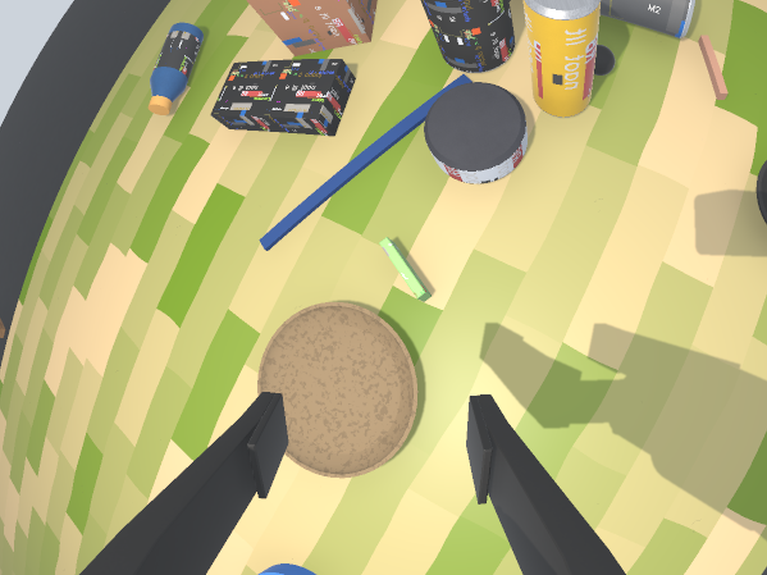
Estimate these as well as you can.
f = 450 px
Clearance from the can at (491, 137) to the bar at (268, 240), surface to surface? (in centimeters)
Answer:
1 cm
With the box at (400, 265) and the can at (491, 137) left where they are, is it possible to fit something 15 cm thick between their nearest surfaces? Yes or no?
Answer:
No
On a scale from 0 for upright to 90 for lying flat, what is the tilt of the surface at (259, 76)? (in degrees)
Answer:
90 degrees
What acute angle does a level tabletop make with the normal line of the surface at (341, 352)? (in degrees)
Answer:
90 degrees
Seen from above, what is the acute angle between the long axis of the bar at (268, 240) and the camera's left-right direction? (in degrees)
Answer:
35 degrees
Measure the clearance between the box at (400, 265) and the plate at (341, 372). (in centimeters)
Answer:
3 cm
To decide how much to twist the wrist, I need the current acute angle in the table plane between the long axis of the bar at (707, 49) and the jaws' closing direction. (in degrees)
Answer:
88 degrees
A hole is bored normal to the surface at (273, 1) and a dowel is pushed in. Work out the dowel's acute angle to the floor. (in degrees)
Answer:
0 degrees
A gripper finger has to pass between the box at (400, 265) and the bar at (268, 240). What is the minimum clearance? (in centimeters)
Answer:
8 cm
